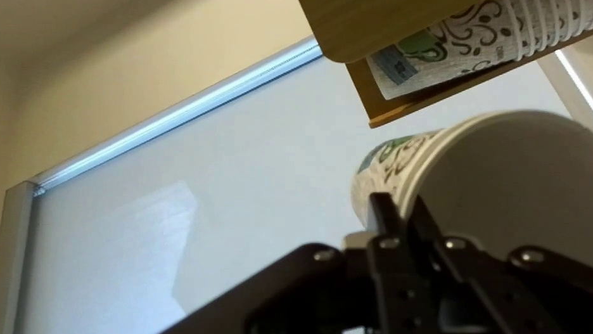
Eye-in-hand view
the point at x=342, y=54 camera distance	14 inches
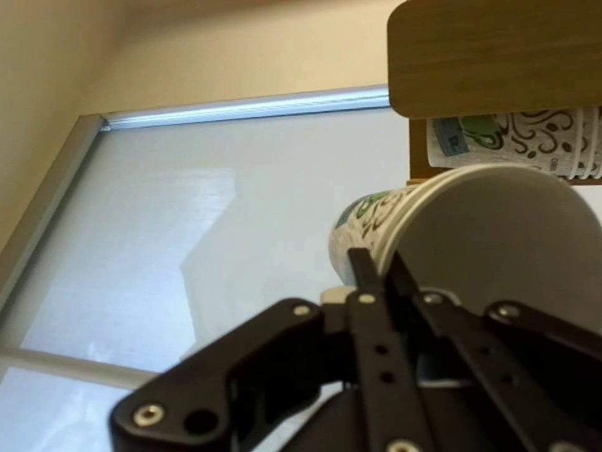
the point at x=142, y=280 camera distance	51 inches
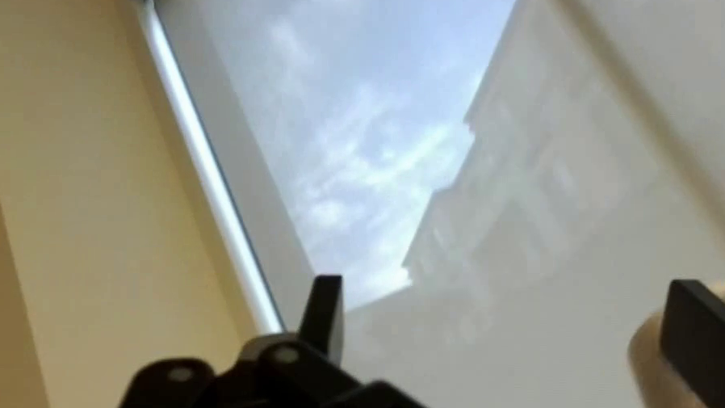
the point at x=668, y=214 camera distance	40 inches
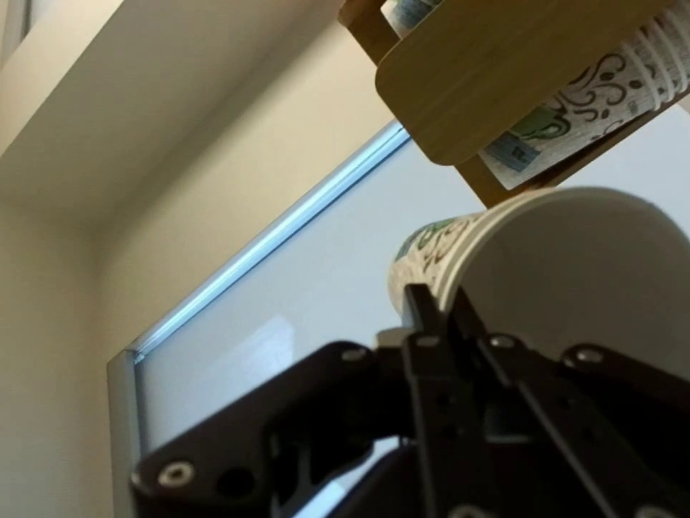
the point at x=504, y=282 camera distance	8 inches
